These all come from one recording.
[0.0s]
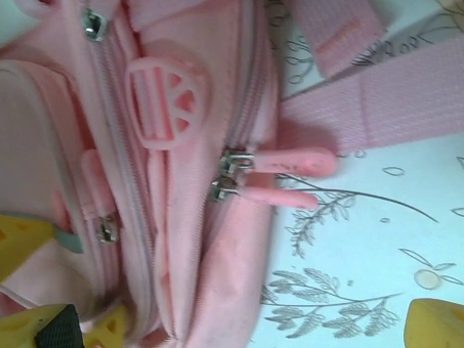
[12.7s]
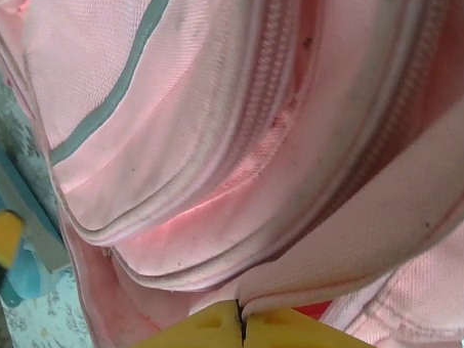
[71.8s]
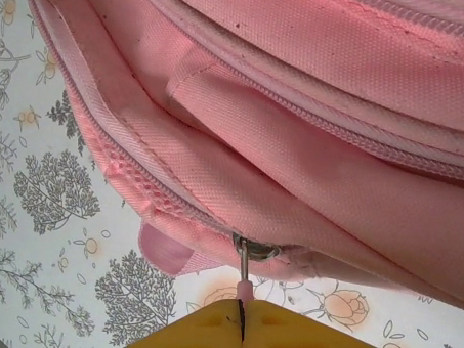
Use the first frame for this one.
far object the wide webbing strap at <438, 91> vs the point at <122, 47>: point at <122, 47>
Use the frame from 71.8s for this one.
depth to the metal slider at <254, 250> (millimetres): 119
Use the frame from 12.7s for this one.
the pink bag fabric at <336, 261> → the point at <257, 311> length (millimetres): 21
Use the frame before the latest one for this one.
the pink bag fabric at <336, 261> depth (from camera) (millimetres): 89
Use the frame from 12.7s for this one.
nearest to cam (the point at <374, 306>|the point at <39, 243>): point at <374, 306>
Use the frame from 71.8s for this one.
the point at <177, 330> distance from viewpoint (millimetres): 77
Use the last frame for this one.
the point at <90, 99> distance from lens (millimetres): 128
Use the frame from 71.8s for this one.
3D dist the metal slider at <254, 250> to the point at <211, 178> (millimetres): 25
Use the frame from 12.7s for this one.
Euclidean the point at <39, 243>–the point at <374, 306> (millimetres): 327
